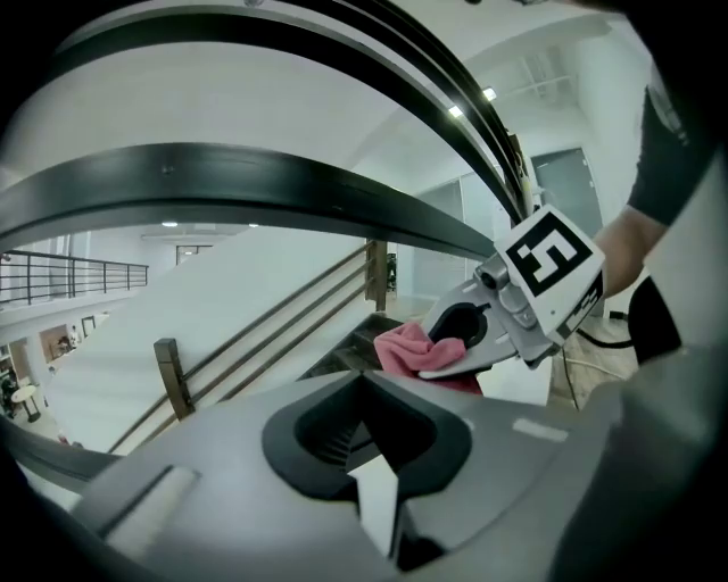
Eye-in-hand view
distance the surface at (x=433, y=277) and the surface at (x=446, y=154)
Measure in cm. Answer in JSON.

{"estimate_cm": 237.8}

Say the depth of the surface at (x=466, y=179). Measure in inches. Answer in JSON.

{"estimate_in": 91.7}

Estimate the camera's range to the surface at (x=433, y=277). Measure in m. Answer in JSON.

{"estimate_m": 3.049}

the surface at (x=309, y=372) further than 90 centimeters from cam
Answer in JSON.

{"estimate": true}

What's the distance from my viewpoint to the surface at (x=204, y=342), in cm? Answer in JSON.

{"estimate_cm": 100.4}

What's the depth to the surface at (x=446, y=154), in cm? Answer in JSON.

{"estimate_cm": 249.2}

